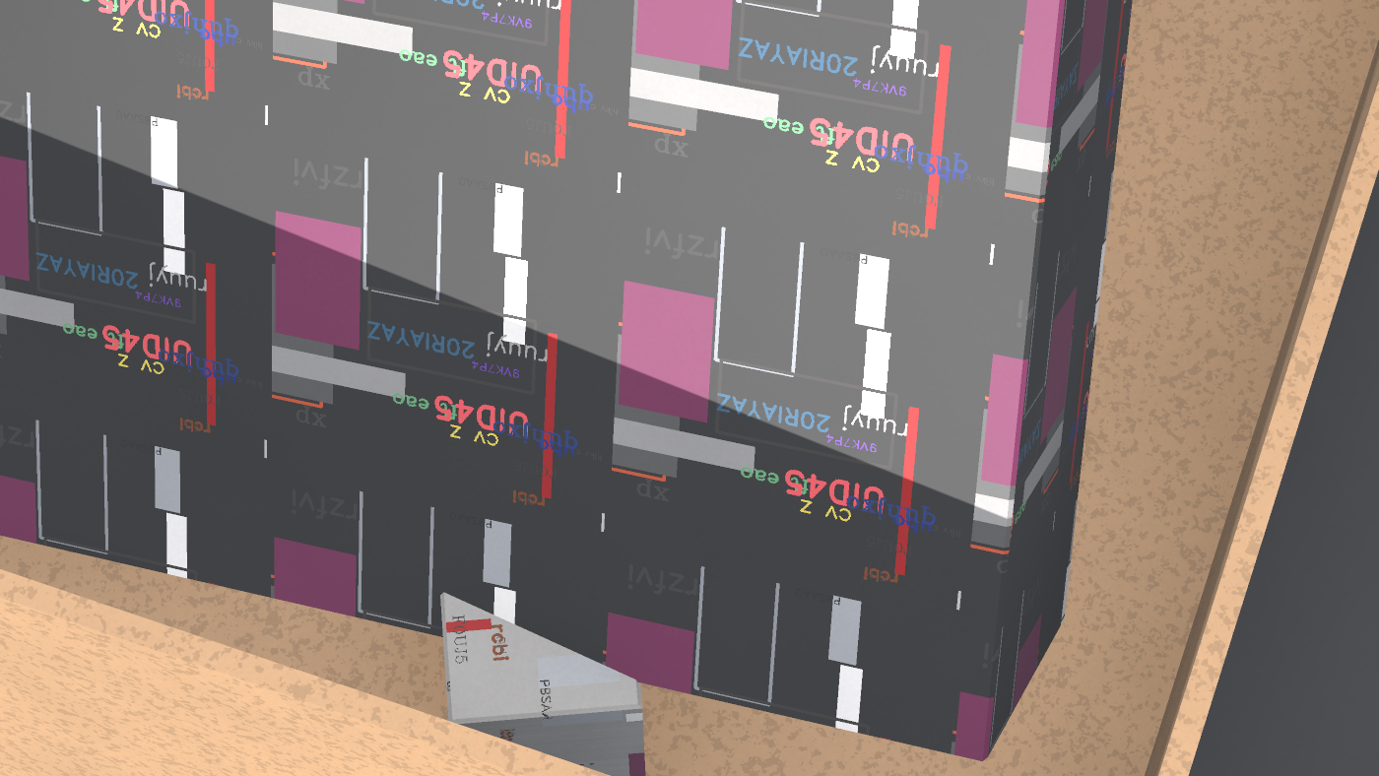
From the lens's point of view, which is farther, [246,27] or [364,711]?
[246,27]

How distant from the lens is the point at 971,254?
27.49 inches

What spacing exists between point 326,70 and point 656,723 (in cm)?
18.8

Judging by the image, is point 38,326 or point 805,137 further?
point 38,326

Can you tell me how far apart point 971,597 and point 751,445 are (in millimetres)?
51

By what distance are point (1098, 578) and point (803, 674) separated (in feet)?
0.430

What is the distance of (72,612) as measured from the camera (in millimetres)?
680

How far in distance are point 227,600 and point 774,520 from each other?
0.563 feet

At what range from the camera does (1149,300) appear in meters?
0.884

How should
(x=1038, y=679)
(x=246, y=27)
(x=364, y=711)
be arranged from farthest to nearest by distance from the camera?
(x=1038, y=679) → (x=246, y=27) → (x=364, y=711)

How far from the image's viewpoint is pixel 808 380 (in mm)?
721

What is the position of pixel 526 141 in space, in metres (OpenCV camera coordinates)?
(-0.030, -0.046, 0.720)

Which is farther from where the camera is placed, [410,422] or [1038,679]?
[1038,679]

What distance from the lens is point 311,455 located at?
766mm

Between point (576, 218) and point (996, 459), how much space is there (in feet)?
0.297

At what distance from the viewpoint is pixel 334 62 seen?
2.386 feet

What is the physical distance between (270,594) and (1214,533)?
0.218 metres

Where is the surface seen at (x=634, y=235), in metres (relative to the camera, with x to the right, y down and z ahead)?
(-0.010, -0.028, 0.720)

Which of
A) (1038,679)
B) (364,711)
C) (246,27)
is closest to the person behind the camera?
(364,711)

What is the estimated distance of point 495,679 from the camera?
0.762 metres

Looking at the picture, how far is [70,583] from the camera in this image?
0.859 metres

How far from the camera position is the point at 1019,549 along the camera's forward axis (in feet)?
2.401

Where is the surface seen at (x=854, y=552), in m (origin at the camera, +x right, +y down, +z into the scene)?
(0.031, 0.031, 0.733)
